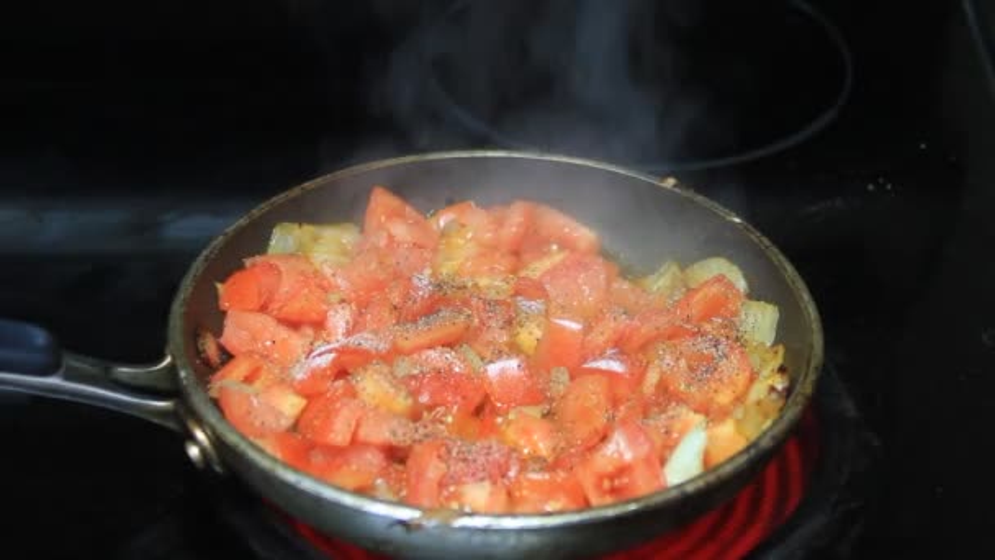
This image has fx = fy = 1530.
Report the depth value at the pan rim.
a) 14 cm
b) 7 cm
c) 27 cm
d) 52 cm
d) 52 cm
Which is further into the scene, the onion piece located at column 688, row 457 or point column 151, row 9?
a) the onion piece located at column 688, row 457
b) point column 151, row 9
b) point column 151, row 9
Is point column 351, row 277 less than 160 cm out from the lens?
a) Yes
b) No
a) Yes
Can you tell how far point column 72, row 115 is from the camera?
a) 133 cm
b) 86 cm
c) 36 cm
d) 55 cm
b) 86 cm
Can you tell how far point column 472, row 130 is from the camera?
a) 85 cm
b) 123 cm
a) 85 cm
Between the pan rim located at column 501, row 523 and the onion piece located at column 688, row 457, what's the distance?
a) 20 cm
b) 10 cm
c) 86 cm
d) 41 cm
b) 10 cm
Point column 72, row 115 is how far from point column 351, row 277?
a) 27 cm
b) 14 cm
a) 27 cm
